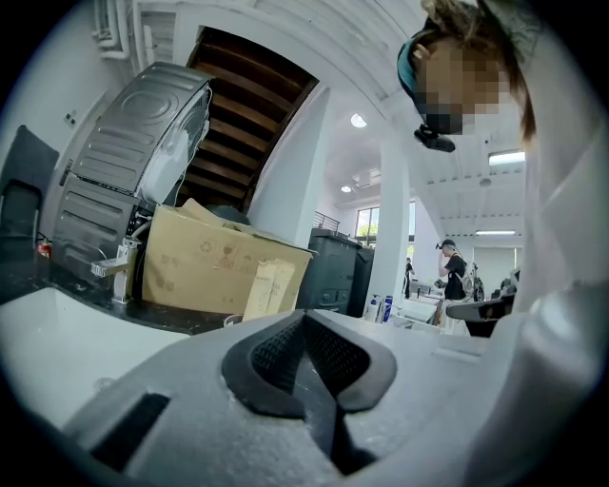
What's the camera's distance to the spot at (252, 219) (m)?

1.889 m.

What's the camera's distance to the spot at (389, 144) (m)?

1.359 m.

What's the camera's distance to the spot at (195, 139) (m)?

0.778 m.

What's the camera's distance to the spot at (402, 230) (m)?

1.099 m.

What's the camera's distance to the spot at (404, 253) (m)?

1.132 m.

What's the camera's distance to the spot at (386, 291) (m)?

1.071 m.

